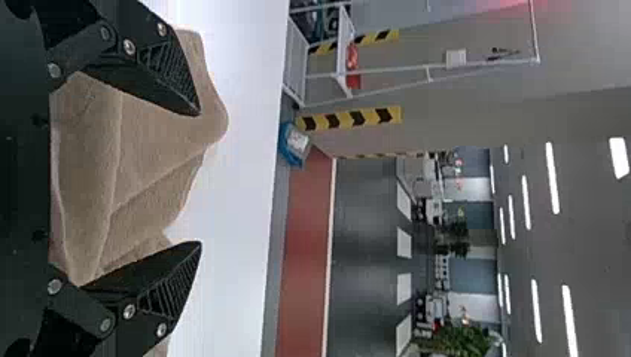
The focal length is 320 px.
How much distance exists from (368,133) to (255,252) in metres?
2.038

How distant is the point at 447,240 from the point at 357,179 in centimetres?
1024.4

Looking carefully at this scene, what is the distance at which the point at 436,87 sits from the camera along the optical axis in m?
2.118

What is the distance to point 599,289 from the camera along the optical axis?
155.80 inches

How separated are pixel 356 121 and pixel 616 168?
299.5cm

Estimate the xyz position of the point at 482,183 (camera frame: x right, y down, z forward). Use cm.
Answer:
(658.6, 26.7, 1303.7)

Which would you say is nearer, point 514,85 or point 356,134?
point 514,85

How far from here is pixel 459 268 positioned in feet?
41.974

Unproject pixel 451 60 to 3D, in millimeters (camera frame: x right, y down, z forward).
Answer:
(866, -772, 2121)

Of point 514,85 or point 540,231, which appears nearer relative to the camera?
point 514,85

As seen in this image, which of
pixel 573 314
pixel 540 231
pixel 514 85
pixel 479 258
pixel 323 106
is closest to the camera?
pixel 514 85

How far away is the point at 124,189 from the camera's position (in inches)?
13.14

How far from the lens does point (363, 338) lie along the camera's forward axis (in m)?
4.139

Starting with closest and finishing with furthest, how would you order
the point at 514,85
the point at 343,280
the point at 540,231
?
the point at 514,85, the point at 343,280, the point at 540,231

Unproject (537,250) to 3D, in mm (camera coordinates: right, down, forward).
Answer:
(4665, 1578, 6866)

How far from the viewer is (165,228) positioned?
0.371 metres

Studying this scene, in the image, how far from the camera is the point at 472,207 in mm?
13003

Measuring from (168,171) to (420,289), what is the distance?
9800 mm

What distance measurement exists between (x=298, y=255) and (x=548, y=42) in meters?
2.182

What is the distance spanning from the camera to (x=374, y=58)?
2.376 metres

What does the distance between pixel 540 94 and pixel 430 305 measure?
8.030 m

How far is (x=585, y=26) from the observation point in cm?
185.7

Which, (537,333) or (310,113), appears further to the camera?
(537,333)
